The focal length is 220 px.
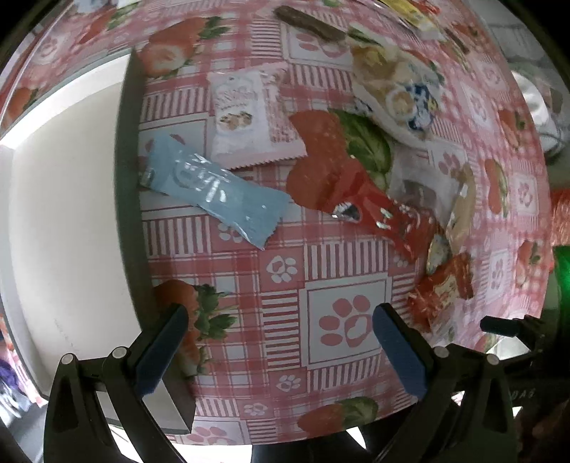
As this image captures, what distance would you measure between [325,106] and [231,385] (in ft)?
0.965

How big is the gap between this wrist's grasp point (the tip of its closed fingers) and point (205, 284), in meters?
0.079

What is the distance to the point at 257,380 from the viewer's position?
0.622 feet

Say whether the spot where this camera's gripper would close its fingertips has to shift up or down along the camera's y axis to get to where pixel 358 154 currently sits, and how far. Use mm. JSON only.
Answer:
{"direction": "up", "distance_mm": 119}

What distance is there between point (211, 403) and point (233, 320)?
0.370ft

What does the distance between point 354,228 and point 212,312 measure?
0.149 metres

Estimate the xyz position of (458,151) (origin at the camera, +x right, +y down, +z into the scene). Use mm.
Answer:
(252, -129, 215)

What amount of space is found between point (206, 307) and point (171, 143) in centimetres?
14.6

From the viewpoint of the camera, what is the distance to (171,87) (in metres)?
0.155

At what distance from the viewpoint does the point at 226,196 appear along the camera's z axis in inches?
6.65

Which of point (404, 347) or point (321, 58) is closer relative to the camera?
point (404, 347)

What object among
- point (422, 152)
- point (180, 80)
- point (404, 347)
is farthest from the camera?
point (422, 152)

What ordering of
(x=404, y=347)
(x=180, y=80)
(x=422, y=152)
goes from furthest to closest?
(x=422, y=152), (x=180, y=80), (x=404, y=347)

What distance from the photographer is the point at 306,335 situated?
19.4 centimetres

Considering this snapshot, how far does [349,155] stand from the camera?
0.616 feet

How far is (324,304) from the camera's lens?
19.5cm

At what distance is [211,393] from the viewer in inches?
7.22

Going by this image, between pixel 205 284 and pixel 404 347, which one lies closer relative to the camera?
pixel 404 347

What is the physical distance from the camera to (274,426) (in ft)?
0.638

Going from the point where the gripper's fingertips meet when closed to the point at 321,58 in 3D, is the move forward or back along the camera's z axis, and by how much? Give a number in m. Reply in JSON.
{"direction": "forward", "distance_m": 0.047}

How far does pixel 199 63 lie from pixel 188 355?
293mm

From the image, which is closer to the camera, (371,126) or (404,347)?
(404,347)

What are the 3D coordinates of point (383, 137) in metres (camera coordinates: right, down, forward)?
(0.108, -0.110, 0.193)

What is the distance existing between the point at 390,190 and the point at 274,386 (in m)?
0.234

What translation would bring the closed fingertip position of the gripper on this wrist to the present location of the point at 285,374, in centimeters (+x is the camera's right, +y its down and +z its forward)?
(0.5, 9.8, 6.3)

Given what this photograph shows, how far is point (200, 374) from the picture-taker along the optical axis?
0.593 feet

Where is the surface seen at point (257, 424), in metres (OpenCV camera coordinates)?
(-0.028, 0.215, 0.192)
